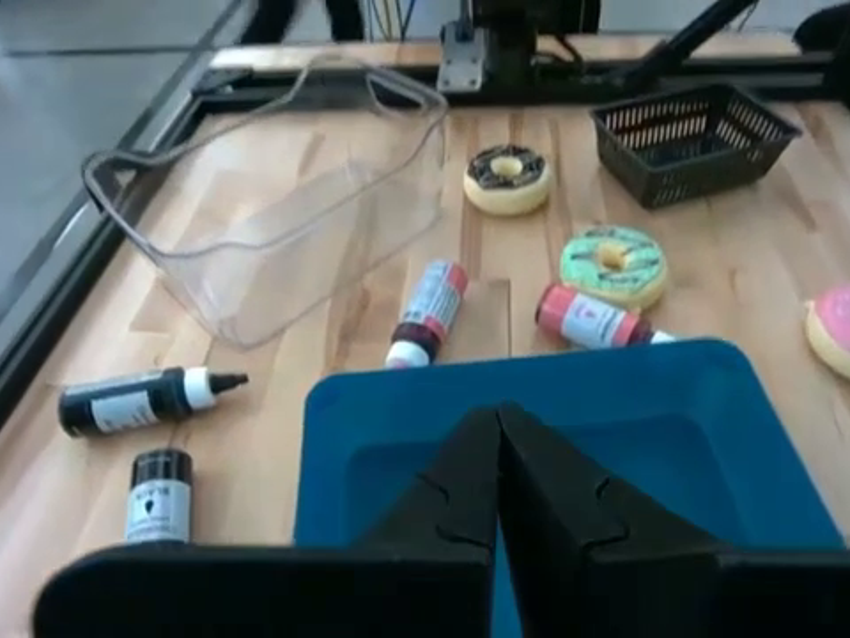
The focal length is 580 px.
**Question:** side-to-side offset of the white label at [158, 497] from fingertips
**Answer:** 7 in to the left

**Question:** How much lateral travel brings the tool tip in line with the bottle at [422, 330]?
**Answer:** 1 in to the left

